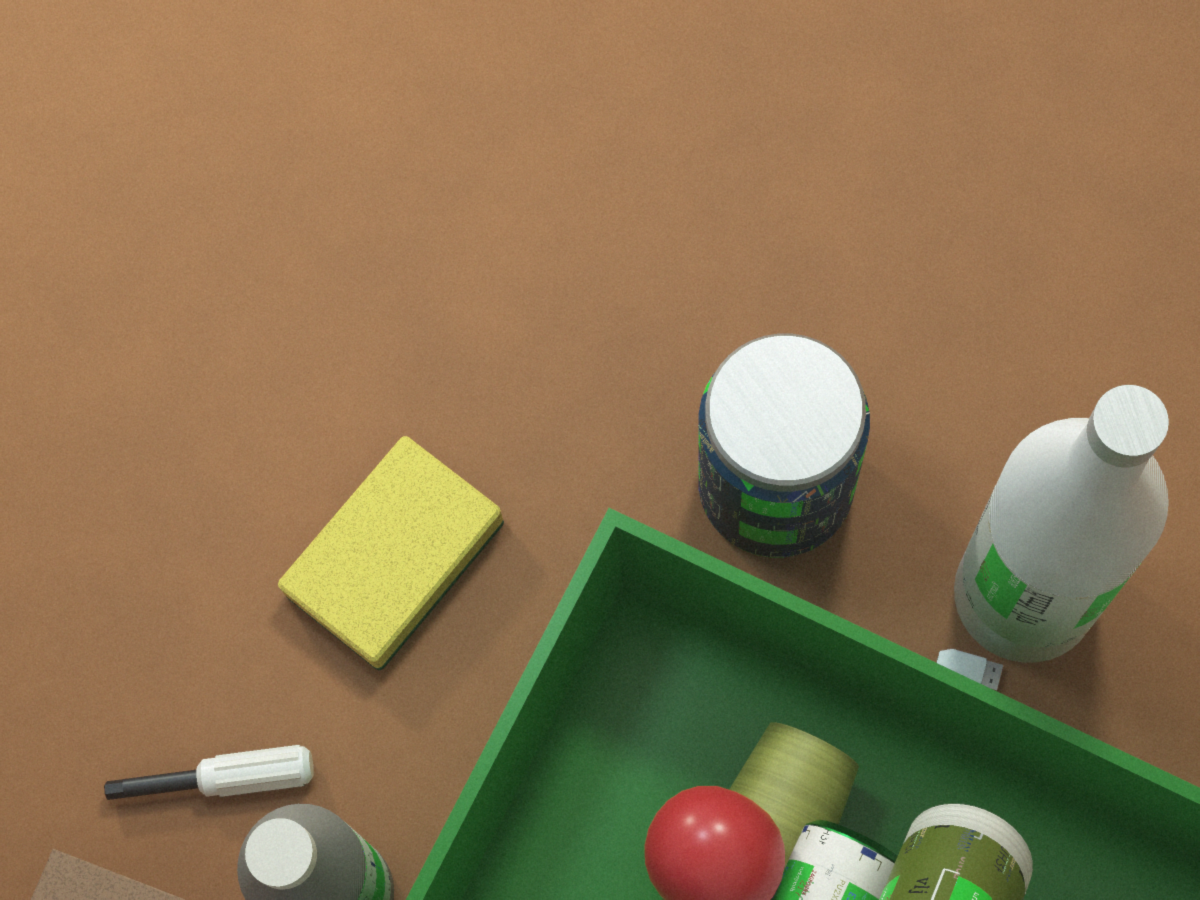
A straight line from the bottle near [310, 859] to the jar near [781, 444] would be 11.7 inches long.
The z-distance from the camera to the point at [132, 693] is 47.1 inches.
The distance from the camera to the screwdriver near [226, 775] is 45.7 inches.
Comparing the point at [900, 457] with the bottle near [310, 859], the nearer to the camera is the bottle near [310, 859].
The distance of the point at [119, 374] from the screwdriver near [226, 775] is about 9.5 inches.
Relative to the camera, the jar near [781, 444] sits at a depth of 42.5 inches.
